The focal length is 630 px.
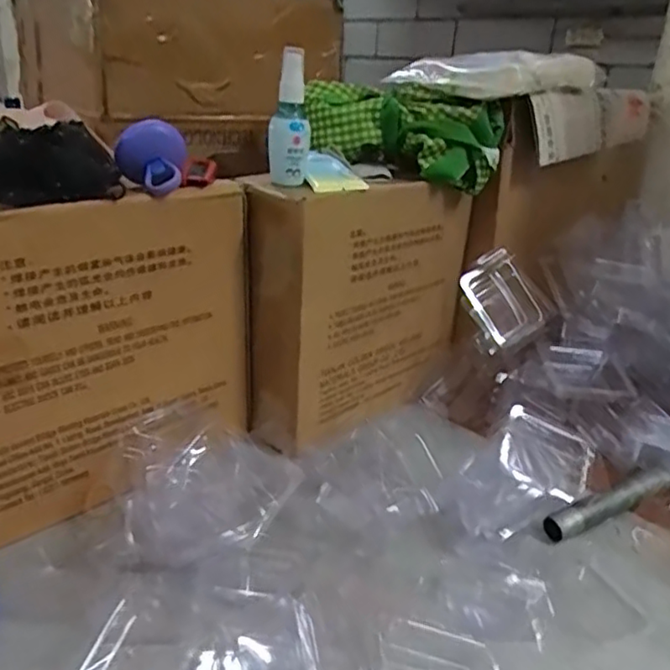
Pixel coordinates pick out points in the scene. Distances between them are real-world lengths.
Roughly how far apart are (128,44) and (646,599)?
0.74 m

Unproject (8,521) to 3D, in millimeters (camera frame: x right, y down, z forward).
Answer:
(-270, 155, 523)

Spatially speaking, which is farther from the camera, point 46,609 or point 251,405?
point 251,405

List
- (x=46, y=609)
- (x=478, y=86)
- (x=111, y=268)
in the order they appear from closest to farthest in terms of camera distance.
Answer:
1. (x=46, y=609)
2. (x=111, y=268)
3. (x=478, y=86)

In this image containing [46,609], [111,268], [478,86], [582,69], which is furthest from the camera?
[582,69]

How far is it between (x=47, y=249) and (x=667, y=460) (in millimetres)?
605

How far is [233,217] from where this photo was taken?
0.60 meters

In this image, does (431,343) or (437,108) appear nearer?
(437,108)

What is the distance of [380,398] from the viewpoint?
0.75m

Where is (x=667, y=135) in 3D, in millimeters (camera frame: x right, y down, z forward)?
(490, -293, 928)

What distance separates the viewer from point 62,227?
0.47 meters

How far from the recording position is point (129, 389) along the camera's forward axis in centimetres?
56.9

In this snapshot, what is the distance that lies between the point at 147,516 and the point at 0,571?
11.6 cm

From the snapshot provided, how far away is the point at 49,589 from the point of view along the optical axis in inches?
19.07

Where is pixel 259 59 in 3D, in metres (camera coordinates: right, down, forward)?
(-0.095, -0.349, 0.798)

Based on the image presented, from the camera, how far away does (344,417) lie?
69.7 cm

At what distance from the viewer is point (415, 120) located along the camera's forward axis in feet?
2.22

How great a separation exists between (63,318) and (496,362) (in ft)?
1.55

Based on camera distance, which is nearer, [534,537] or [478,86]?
[534,537]

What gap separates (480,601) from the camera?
494 millimetres

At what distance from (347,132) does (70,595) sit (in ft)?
1.72

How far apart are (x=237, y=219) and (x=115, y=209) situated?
0.405ft

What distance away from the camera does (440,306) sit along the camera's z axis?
790 mm
